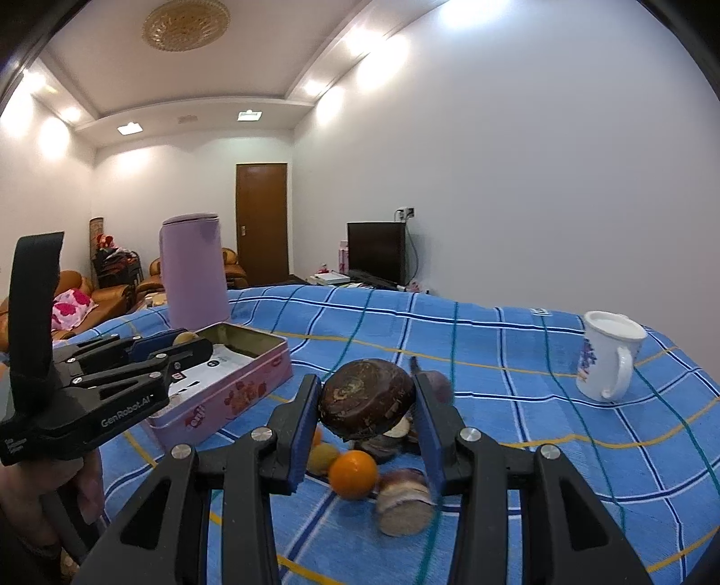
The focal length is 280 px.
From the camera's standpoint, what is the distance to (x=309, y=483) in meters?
0.181

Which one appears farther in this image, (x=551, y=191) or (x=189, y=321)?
(x=551, y=191)

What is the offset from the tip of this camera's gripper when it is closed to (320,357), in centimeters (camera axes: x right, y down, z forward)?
(-6.3, 3.2, 26.3)

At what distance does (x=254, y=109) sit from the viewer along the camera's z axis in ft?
9.818

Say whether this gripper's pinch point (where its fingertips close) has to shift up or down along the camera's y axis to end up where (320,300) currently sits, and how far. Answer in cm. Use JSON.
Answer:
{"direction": "up", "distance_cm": 5.4}

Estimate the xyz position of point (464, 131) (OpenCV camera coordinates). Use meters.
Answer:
(0.615, -1.077, 1.335)

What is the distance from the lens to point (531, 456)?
6.5 centimetres

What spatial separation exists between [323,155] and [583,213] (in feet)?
9.803

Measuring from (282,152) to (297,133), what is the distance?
17.23 inches

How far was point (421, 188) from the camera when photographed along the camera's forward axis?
176.4cm

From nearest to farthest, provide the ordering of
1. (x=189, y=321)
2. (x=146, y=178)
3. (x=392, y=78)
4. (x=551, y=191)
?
(x=189, y=321), (x=551, y=191), (x=392, y=78), (x=146, y=178)

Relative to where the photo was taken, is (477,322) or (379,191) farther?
(379,191)

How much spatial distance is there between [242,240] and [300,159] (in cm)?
159.0

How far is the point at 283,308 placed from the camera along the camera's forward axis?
20.24 inches

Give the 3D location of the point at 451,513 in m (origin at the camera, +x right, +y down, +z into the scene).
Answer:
(0.063, 0.144, 0.149)

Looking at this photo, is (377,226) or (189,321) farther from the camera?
(377,226)

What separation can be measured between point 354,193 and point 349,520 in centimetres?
271.3

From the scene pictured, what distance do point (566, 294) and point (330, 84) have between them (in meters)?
3.467

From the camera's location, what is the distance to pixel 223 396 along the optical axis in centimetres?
23.8

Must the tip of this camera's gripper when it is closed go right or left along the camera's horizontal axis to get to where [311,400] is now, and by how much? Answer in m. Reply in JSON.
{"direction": "left", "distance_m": 0.021}

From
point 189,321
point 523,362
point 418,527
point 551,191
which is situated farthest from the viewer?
point 551,191

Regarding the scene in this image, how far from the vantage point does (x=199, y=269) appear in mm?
442

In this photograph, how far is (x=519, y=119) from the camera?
101.3 cm

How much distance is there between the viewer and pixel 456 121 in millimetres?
1359

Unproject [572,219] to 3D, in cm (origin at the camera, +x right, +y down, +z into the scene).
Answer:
(95.3, -41.0, 94.0)

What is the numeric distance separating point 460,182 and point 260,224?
3.600m

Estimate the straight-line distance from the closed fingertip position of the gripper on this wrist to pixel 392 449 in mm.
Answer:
107
